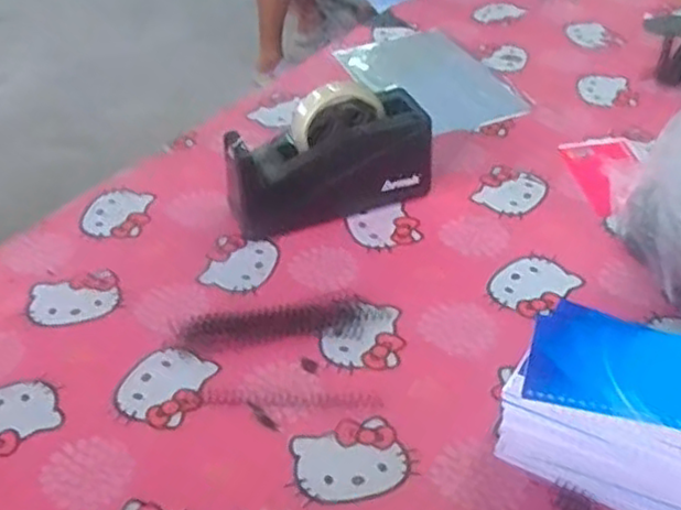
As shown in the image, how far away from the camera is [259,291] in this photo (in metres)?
0.712

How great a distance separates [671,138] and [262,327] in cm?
41.8

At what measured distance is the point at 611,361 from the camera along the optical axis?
0.482 m

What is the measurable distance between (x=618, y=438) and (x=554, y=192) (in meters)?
0.398

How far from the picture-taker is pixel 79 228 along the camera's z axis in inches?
31.50

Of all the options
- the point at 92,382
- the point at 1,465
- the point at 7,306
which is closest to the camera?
the point at 1,465

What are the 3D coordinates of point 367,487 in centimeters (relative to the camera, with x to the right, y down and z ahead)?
(1.9, 16.7, 53.6)

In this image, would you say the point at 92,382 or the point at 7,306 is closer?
the point at 92,382

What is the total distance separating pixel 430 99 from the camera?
3.115 ft

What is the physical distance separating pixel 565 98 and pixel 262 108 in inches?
15.25

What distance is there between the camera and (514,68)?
105.2cm

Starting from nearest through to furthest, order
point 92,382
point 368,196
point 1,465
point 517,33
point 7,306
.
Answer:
1. point 1,465
2. point 92,382
3. point 7,306
4. point 368,196
5. point 517,33

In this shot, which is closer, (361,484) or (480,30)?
(361,484)

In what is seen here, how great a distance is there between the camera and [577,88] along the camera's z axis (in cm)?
98.9

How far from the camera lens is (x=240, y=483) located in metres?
0.542

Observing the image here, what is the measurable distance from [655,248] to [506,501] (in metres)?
0.288

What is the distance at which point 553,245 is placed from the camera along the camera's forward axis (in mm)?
740

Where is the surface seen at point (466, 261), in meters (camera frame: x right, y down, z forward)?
(0.122, 0.007, 0.728)

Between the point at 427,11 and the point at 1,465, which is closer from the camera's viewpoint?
the point at 1,465

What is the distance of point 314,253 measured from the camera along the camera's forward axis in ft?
2.448

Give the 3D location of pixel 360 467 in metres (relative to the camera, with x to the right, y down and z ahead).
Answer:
(0.015, 0.156, 0.549)

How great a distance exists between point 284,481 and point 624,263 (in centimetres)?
38.2

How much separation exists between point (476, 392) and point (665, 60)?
652 mm
